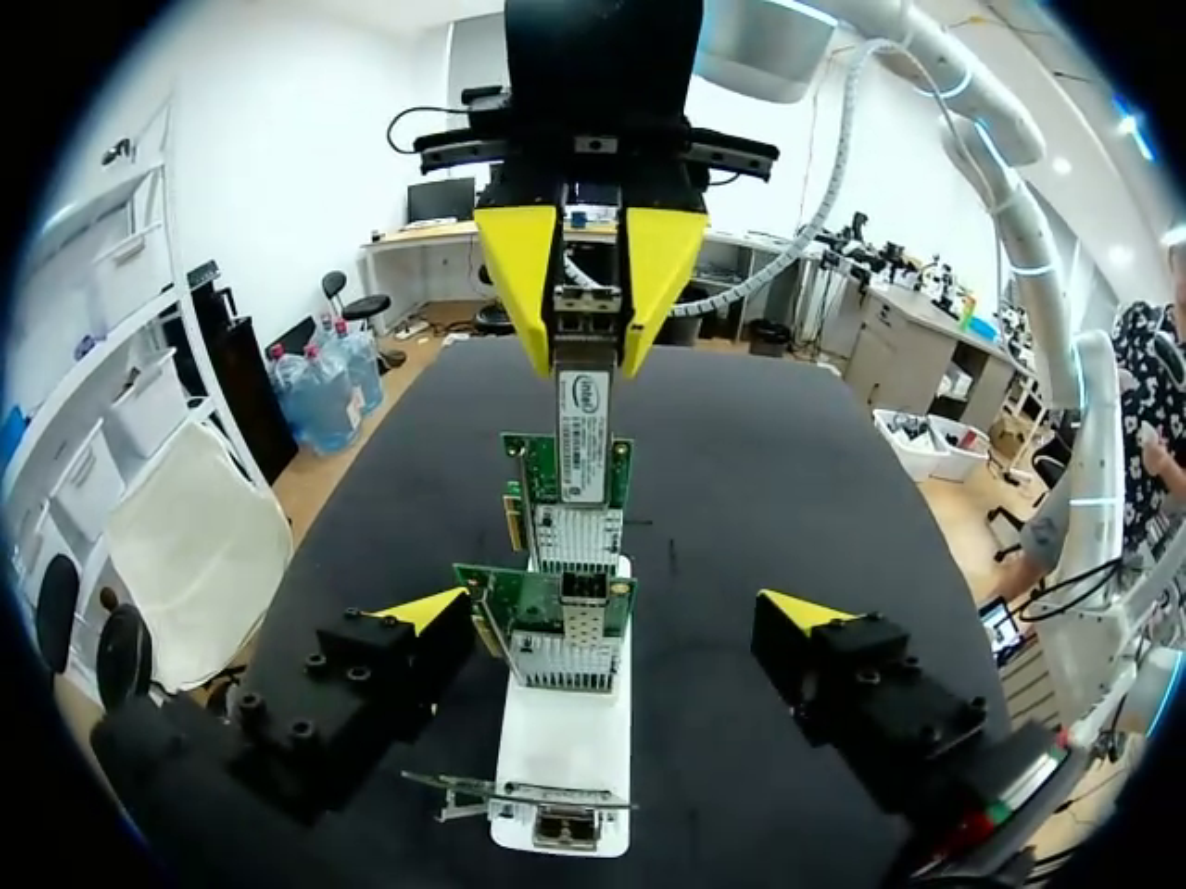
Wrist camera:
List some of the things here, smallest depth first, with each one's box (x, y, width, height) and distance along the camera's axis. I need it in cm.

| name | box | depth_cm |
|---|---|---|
| white plastic bin | [873, 409, 72, 73] | 144.4 |
| black trash can | [749, 319, 42, 38] | 223.7 |
| black trash can | [656, 285, 54, 61] | 228.8 |
| black monitor | [406, 178, 68, 44] | 231.4 |

